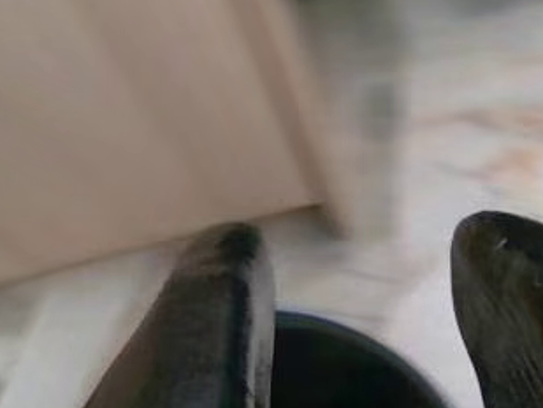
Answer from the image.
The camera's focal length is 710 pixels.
Compare the depth of the spot at [13, 271] and the spot at [167, 122]; which is closer to the camera?
The spot at [167, 122]

From the camera, how far is the spot at [176, 87]? No need to be exact.
About 59 cm

Which is further off, the spot at [485, 160] or the spot at [28, 67]?
The spot at [485, 160]

Tell me the distance between the camera and the spot at [88, 275]. No need to be exact.
About 92 cm

How much distance separates the camera from the spot at [419, 116]? No need to be exact.
About 89 cm

The spot at [176, 87] is how far from the spot at [419, 116]? No need to be exact.
About 40 cm

